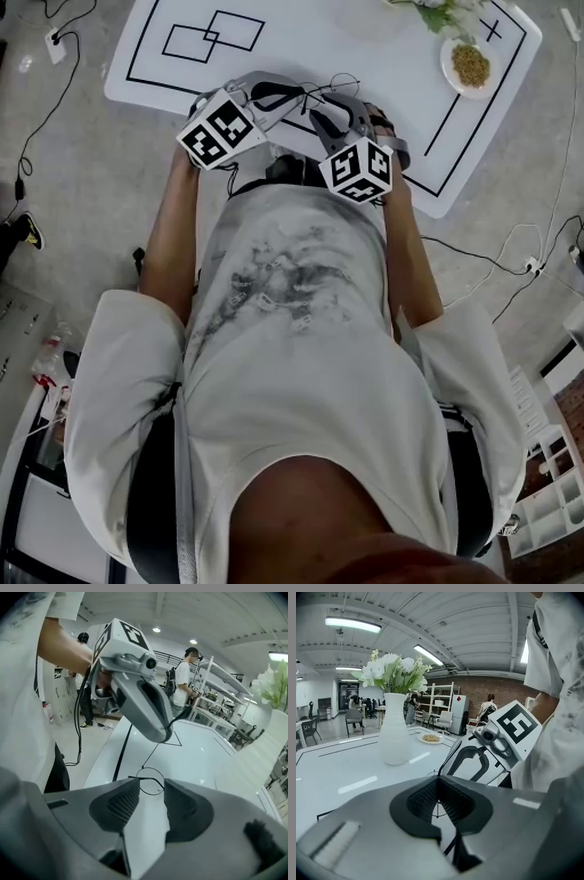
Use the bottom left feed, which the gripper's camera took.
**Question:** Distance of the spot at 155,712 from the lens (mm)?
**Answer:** 98 mm.

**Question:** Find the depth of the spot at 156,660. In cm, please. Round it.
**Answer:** 11 cm.

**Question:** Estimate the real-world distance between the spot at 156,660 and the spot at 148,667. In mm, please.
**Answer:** 16 mm.

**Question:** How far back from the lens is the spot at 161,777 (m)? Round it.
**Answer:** 0.16 m.

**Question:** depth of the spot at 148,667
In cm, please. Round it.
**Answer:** 11 cm.

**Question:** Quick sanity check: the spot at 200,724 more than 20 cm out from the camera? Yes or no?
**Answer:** Yes.

